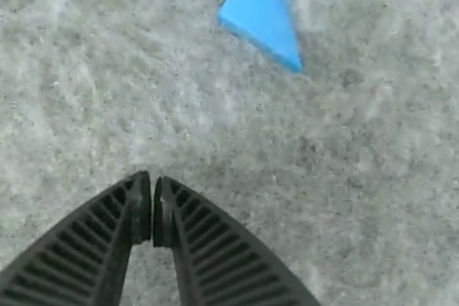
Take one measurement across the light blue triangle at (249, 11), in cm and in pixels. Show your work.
Real size ≈ 2.8 cm
Endpoints: (218, 19), (289, 3)
Size in the image = √((289 − 218)² + (19 − 3)²) = 73 px
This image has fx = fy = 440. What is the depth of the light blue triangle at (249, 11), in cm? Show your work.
Distance = focal length × real size ÷ size in the image = 440 × 2.8 ÷ 73 = 16.9 cm
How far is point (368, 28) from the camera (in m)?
0.17
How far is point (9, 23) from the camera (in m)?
0.15
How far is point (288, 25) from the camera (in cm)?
16.1
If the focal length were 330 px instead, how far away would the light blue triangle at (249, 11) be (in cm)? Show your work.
Distance = focal length × real size ÷ size in the image = 330 × 2.8 ÷ 73 = 12.7 cm
